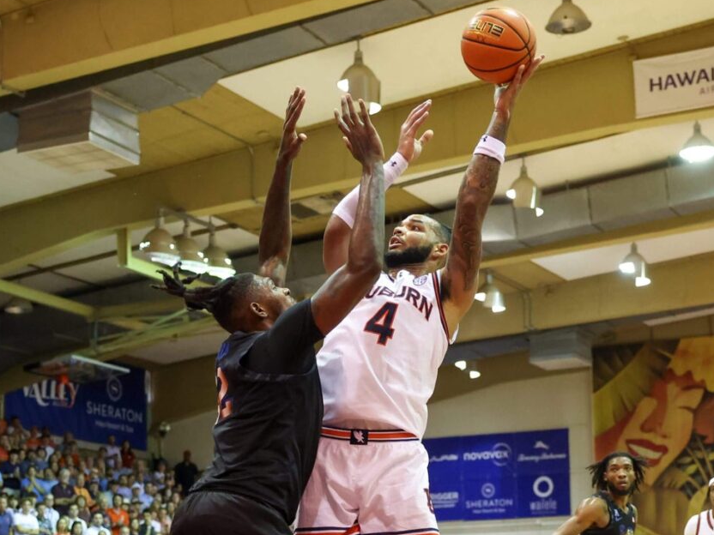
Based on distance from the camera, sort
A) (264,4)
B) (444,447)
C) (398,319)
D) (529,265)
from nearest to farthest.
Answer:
(398,319) < (264,4) < (529,265) < (444,447)

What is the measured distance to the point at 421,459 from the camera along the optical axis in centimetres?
508

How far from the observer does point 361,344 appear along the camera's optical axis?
200 inches

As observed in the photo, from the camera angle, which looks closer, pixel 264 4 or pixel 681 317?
pixel 264 4

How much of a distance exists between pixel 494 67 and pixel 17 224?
40.7 ft

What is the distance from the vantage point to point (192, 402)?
27.9 meters

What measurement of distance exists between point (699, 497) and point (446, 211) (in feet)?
30.3

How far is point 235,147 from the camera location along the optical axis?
1552 centimetres

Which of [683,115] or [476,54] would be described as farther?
[683,115]

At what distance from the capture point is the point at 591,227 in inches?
674

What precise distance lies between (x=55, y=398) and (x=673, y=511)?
12694 millimetres

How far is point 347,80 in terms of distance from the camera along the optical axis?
11771 mm

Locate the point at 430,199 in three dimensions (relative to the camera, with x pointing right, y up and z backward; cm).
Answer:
(106, 99, -1772)

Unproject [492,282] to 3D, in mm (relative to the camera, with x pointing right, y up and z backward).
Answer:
(2231, -248, -20225)

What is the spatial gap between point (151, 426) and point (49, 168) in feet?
45.9

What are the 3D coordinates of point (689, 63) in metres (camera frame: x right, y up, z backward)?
(3.50, 2.15, -12.94)

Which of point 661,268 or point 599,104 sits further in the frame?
point 661,268

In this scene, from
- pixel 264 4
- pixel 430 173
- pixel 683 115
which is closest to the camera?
pixel 264 4

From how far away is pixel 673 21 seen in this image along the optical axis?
13.0 metres

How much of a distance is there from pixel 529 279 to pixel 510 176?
223 inches

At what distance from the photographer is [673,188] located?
16363mm

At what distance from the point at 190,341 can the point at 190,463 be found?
311 cm

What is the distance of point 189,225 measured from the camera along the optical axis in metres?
16.4
